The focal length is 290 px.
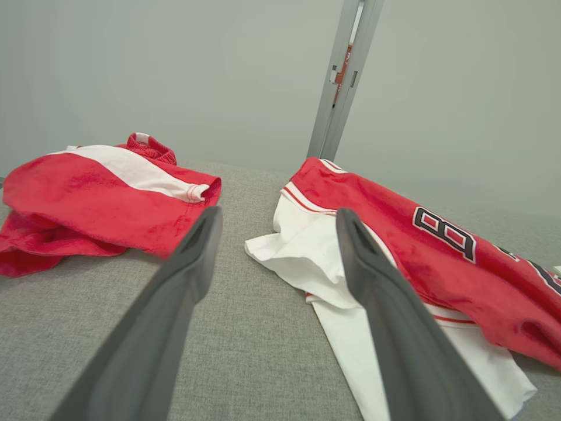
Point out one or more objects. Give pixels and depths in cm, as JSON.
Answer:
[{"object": "white sleeve", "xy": [305, 256], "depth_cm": 22.7}]

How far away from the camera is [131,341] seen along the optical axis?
0.193 feet

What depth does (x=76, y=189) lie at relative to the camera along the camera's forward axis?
249 mm

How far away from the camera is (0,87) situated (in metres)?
0.62

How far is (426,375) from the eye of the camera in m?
0.06

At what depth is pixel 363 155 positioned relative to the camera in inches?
28.96

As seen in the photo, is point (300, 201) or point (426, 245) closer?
point (426, 245)

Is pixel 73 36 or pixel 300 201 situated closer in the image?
pixel 300 201

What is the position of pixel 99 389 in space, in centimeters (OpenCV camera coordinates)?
(-3.3, 3.3, 5.0)

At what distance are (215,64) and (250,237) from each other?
1.618ft

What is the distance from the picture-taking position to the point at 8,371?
0.15 m

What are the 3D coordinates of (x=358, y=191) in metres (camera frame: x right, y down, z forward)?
(0.091, -0.022, 0.338)

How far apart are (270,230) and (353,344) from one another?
13.2 cm

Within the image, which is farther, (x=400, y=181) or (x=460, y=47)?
(x=400, y=181)

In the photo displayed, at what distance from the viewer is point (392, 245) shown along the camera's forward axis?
0.885 feet

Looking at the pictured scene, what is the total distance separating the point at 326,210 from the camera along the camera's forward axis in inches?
12.54

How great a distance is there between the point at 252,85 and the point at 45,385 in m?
0.62

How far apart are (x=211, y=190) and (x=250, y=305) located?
0.499 feet
